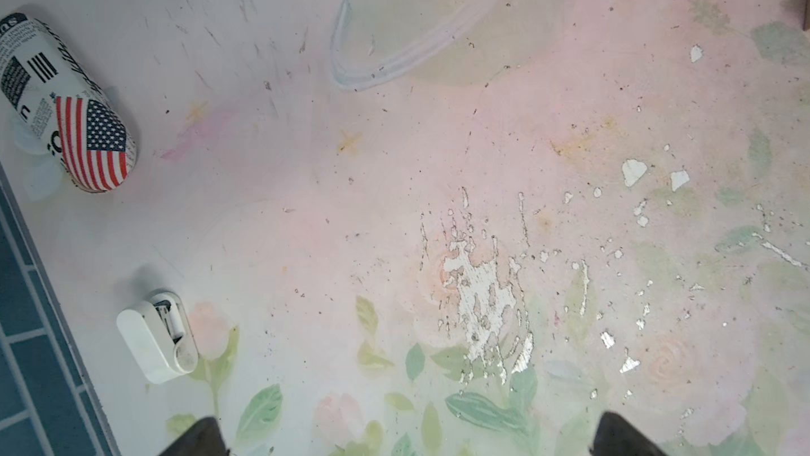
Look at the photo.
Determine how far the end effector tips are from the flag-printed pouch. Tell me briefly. About 36.0 centimetres straight-line.
